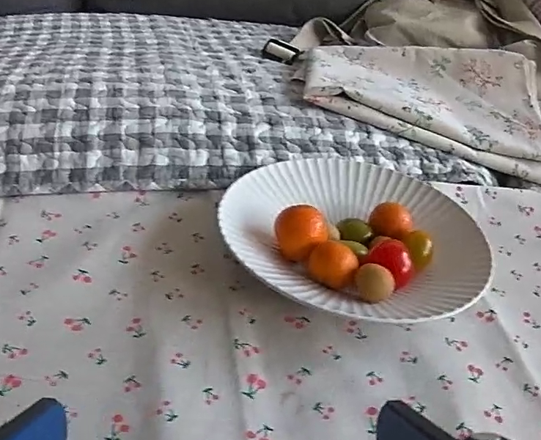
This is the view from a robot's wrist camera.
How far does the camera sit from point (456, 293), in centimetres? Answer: 37.2
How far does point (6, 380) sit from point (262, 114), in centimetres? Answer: 35.6
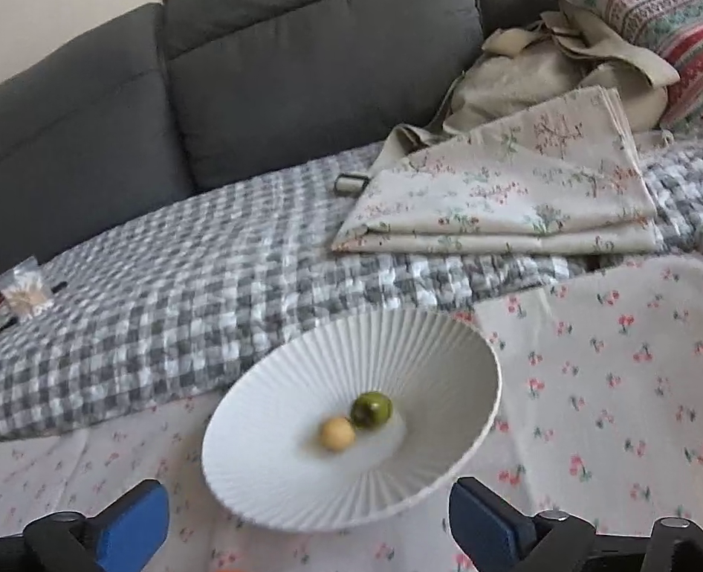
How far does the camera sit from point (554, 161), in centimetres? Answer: 55.4
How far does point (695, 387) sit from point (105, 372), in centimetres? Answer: 53.0
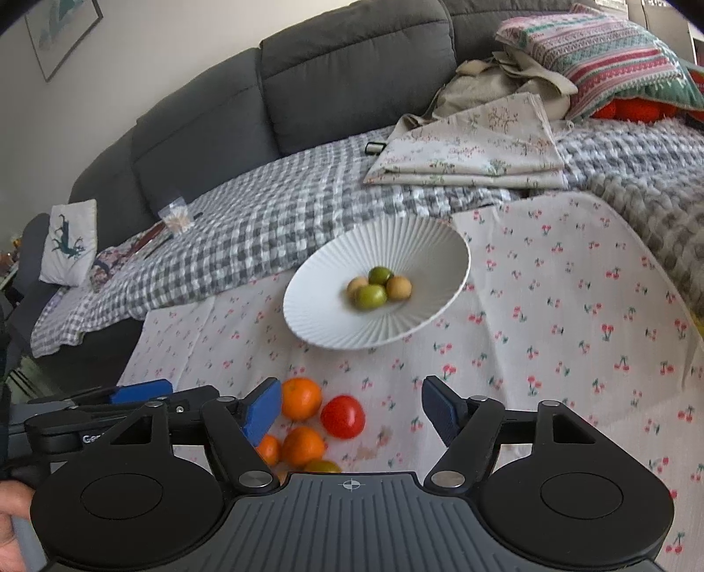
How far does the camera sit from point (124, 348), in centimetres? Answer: 58.3
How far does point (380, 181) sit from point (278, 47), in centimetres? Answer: 75.2
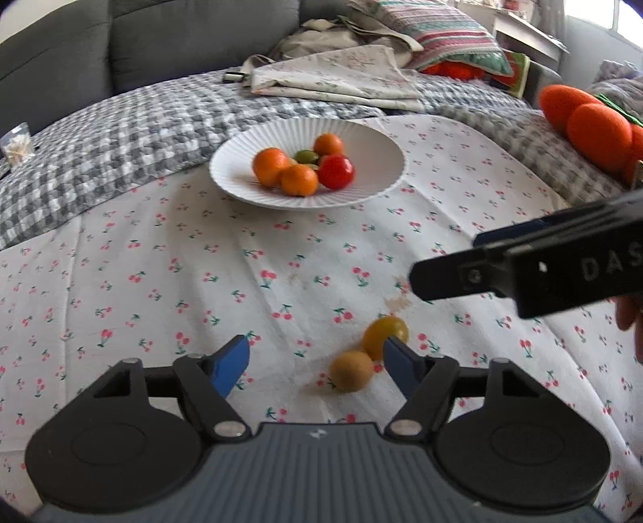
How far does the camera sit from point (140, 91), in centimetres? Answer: 57.0
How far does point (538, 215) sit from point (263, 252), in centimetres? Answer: 33.8
